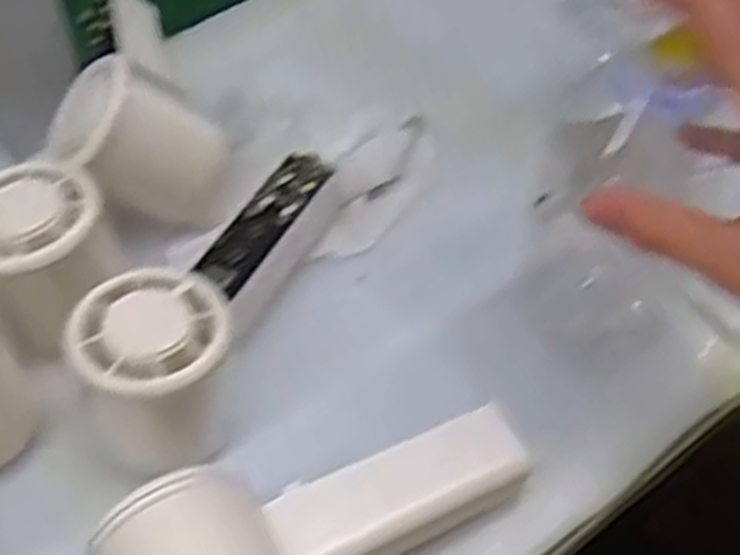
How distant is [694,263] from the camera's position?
34.1cm

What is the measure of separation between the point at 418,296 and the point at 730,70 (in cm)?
16.9

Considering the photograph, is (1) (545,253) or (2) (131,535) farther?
(1) (545,253)

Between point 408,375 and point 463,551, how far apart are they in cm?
8.5

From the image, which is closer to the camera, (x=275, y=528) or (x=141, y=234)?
(x=275, y=528)

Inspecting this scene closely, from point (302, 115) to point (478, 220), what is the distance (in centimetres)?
10.8

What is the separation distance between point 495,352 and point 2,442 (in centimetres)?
19.6

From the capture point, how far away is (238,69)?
52.5cm

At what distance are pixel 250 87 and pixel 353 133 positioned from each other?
0.196 feet

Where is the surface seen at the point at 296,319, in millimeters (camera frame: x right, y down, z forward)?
(-31, 18, 446)

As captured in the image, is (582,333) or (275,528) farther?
(582,333)

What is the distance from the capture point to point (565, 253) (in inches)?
17.45

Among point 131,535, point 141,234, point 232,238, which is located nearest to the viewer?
point 131,535

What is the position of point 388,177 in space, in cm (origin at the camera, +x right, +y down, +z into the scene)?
(0.9, -4.7, 48.6)

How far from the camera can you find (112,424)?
1.303 ft

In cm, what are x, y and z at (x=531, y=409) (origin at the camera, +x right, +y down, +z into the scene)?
(6.5, 5.3, 42.1)

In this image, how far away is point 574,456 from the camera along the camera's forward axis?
41.1 cm

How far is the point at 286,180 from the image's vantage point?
17.77 inches

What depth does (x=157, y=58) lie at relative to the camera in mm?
511

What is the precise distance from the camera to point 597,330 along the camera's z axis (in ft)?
1.422

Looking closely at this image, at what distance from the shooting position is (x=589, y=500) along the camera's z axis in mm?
405

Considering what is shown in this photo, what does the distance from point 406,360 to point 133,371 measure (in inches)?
4.78

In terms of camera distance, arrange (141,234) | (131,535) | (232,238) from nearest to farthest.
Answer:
(131,535)
(232,238)
(141,234)
